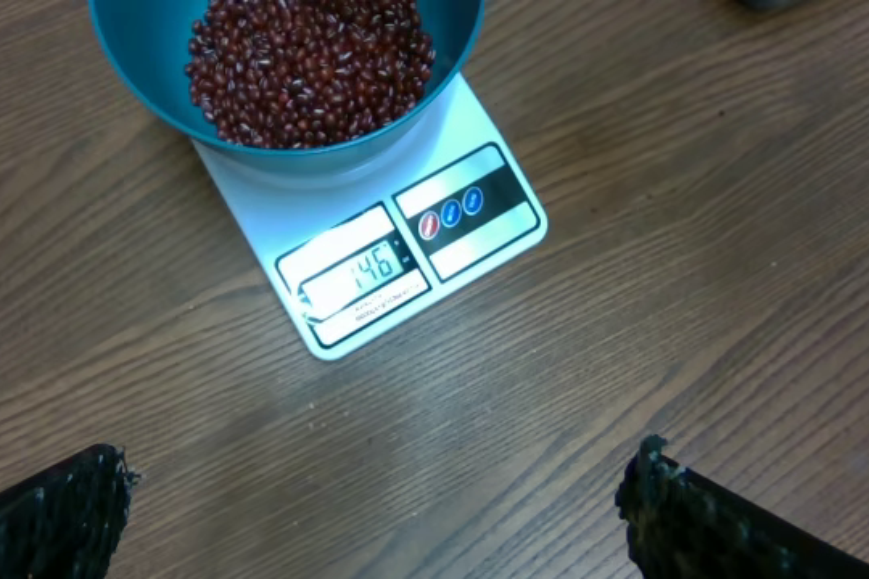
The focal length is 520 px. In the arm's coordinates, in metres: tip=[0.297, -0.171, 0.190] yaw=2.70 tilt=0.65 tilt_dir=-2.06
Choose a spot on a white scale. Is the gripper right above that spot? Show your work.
White scale: pixel (372, 235)
Where the gripper would land: (366, 421)
Offset right in the picture ≈ 0.001 m
Offset up in the picture ≈ 0.100 m
Picture right, in the arm's axes = (cos(yaw), sin(yaw)) = (cos(2.70), sin(2.70)) = (-0.904, 0.427)
Picture up, in the arm's axes = (-sin(yaw), cos(yaw)) = (-0.427, -0.904)
Move = offset right × picture right + offset up × picture up = 0.001 × (-0.904, 0.427) + 0.100 × (-0.427, -0.904) = (-0.044, -0.090) m
Target = tip + move = (0.297, -0.171) + (-0.044, -0.090) = (0.253, -0.261) m
Distance to move = √((-0.044)² + (-0.090)²) = 0.100 m
Lined up (within 0.02 m)? 0.100 ≥ 0.02, so no
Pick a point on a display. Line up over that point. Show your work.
Display: pixel (361, 274)
Where the gripper would land: (366, 421)
Offset right in the picture ≈ -0.005 m
Offset up in the picture ≈ 0.080 m
Picture right, in the arm's axes = (cos(yaw), sin(yaw)) = (cos(2.70), sin(2.70)) = (-0.904, 0.427)
Picture up, in the arm's axes = (-sin(yaw), cos(yaw)) = (-0.427, -0.904)
Move = offset right × picture right + offset up × picture up = -0.005 × (-0.904, 0.427) + 0.080 × (-0.427, -0.904) = (-0.030, -0.074) m
Target = tip + move = (0.297, -0.171) + (-0.030, -0.074) = (0.267, -0.245) m
Distance to move = √((-0.030)² + (-0.074)²) = 0.080 m
Lined up before moving (within 0.02 m)? 0.080 ≥ 0.02, so no
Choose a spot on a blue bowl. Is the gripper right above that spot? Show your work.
Blue bowl: pixel (144, 26)
Where the gripper would land: (366, 421)
Offset right in the picture ≈ -0.110 m
Offset up in the picture ≈ 0.184 m
Picture right, in the arm's axes = (cos(yaw), sin(yaw)) = (cos(2.70), sin(2.70)) = (-0.904, 0.427)
Picture up, in the arm's axes = (-sin(yaw), cos(yaw)) = (-0.427, -0.904)
Move = offset right × picture right + offset up × picture up = -0.110 × (-0.904, 0.427) + 0.184 × (-0.427, -0.904) = (0.021, -0.213) m
Target = tip + move = (0.297, -0.171) + (0.021, -0.213) = (0.318, -0.384) m
Distance to move = √(0.021² + (-0.213)²) = 0.214 m
Lined up (within 0.02 m)? 0.214 ≥ 0.02, so no
